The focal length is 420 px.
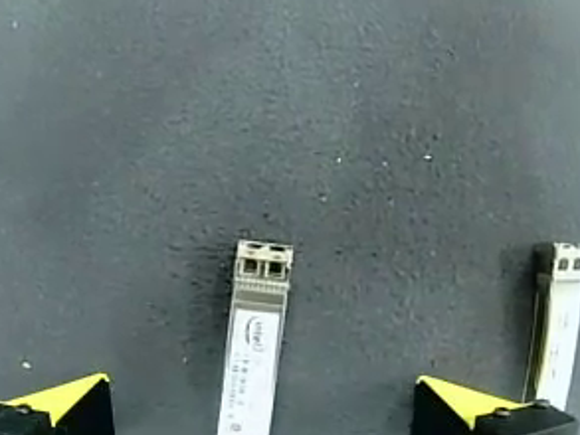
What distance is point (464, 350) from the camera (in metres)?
0.110

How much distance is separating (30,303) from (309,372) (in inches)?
3.40

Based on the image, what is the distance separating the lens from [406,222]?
11.4 centimetres

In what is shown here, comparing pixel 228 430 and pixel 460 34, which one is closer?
pixel 228 430

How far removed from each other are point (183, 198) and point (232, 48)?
48 millimetres

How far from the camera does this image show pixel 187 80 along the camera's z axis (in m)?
0.117

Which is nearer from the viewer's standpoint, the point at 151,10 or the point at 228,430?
the point at 228,430

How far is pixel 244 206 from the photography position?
0.113 m

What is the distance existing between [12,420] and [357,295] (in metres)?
0.090

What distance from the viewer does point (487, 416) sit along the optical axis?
0.068 metres

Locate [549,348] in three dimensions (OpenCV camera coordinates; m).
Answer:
(0.078, 0.038, 0.102)

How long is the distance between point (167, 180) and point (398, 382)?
87 millimetres

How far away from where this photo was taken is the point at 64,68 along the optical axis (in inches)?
4.60

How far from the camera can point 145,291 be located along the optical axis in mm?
110

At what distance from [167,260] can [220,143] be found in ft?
0.118

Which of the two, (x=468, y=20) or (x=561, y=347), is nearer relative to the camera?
(x=561, y=347)

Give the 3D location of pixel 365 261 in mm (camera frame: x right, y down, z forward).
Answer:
(21, 12, 112)

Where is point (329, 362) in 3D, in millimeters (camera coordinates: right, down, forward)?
(11, 40, 109)

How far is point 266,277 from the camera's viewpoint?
10.4 cm

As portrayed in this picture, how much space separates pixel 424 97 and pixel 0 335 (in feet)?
0.501

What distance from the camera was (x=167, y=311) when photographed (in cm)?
11.0
